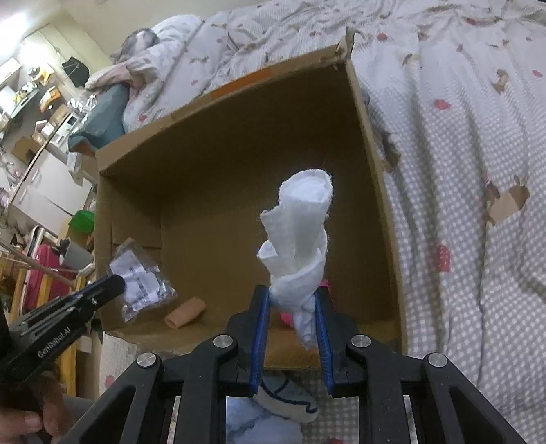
Distance from camera to the spot at pixel (405, 146) minus distance to the rolled white cloth at (299, 230): what is it?
a: 0.249 meters
b: 0.142 meters
Answer: b
what is distance of the spot at pixel (377, 170) to the camera
a: 0.884 meters
b: 0.454 meters
c: 0.120 meters
d: 0.234 meters
Answer: c
Find the distance between the spot at pixel (405, 146) and the rolled white cloth at (299, 230).
a: 0.079 meters
b: 0.130 meters
c: 0.351 meters
d: 0.214 meters
Answer: d
